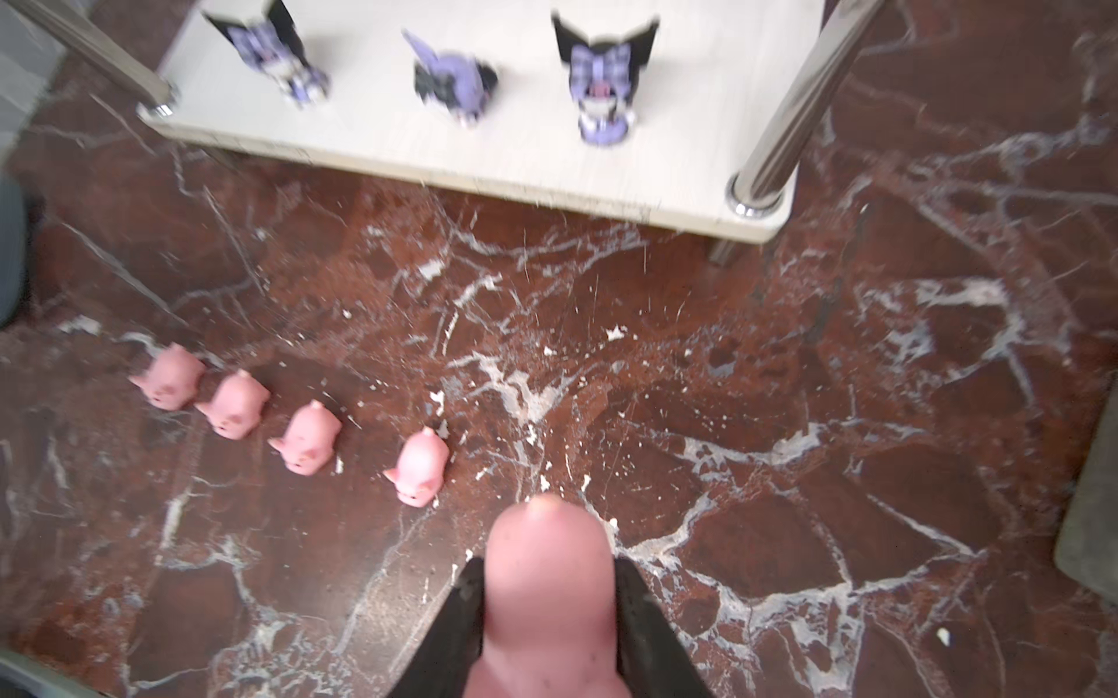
**Would a block dropped immediately to the image-left of the figurine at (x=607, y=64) crowd the space between the figurine and the small pink plastic pig at (x=304, y=447)?**
yes

**To back away from the small pink plastic pig at (x=304, y=447), should the gripper move toward the left or right side of the image?**
right

**If you crop this photo from the top edge downward, is the figurine the last of the two to be cut away, compared with the small pink plastic pig at (x=304, y=447)?**
no

**If you slide a card upward over the picture from the bottom, which of the figurine or the tiny pink plastic pig at (x=417, y=473) disappears sooner?**
the tiny pink plastic pig

